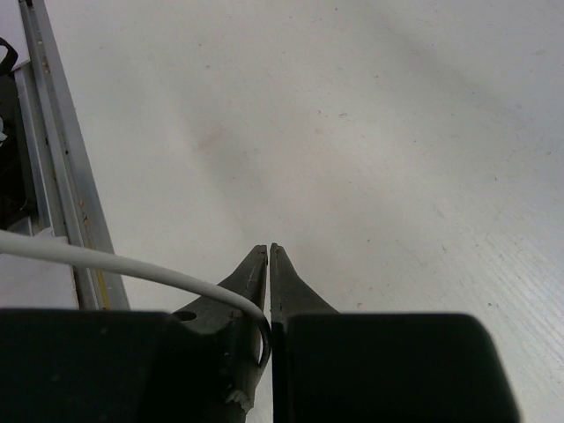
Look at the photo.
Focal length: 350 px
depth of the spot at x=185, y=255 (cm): 24.4
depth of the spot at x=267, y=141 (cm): 27.1
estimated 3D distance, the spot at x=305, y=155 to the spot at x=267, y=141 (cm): 3.4
